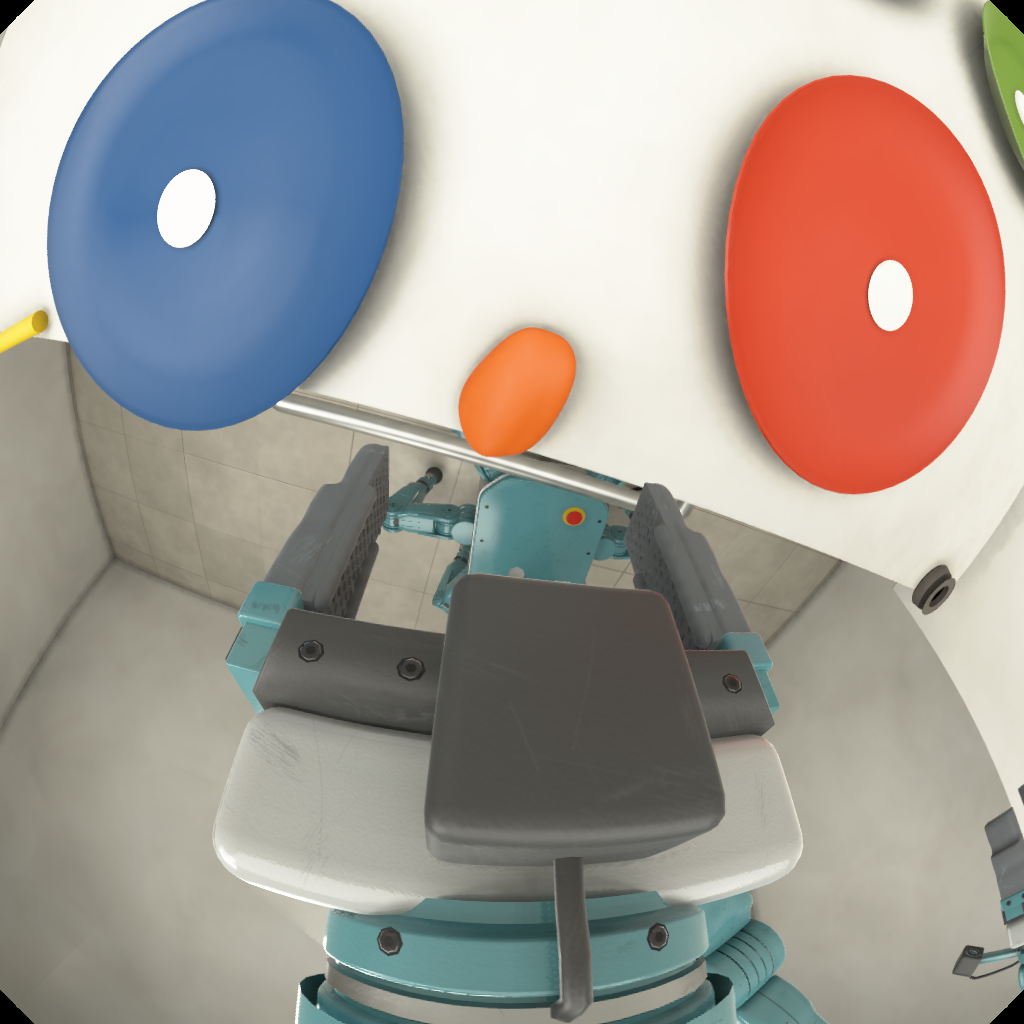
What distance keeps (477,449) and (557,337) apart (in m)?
0.08

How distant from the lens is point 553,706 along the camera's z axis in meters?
0.04

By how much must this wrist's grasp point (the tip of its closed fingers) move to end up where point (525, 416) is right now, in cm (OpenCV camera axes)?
(0.7, -4.8, 8.1)

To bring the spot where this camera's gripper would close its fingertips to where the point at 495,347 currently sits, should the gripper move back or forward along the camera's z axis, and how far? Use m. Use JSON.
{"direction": "forward", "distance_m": 0.074}

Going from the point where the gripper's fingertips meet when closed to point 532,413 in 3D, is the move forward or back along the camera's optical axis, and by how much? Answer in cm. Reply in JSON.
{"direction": "forward", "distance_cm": 8.0}

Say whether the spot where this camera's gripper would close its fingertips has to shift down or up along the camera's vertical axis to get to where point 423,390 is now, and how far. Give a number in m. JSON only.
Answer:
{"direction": "up", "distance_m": 0.071}

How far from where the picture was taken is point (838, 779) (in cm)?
98.8

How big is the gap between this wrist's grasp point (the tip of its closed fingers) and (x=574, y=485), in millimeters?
314

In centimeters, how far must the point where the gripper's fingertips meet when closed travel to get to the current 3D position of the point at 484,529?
74.4

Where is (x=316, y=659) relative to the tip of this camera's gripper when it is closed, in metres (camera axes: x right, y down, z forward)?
(-0.034, 0.031, -0.095)

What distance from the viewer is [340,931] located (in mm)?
33

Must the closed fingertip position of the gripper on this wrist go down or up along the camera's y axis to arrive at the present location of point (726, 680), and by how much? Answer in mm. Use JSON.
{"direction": "down", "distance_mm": 40}

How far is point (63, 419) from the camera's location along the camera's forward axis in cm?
88.3

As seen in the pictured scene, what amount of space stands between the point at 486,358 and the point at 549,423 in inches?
2.12

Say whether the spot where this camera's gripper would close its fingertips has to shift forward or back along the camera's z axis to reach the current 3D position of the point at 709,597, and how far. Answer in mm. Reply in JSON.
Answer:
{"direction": "back", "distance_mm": 53}

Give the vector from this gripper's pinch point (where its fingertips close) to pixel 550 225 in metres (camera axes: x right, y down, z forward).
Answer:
(0.021, -0.155, 0.042)

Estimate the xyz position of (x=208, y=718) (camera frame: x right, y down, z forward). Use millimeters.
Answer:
(-1070, 728, 1093)

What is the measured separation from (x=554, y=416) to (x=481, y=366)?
0.05 meters

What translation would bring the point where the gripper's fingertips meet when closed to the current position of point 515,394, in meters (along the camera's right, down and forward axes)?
(0.001, -0.059, 0.073)

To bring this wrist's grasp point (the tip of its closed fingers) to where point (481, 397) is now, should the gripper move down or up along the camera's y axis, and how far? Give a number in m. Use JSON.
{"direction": "up", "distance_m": 0.060}
